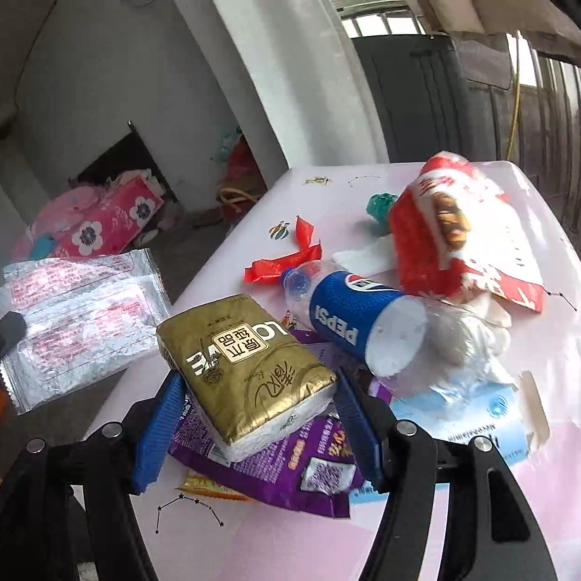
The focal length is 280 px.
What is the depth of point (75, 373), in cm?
14.4
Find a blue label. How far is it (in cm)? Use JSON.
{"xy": [348, 302], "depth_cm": 19.7}
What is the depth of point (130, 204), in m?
1.88
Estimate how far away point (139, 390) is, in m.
0.31
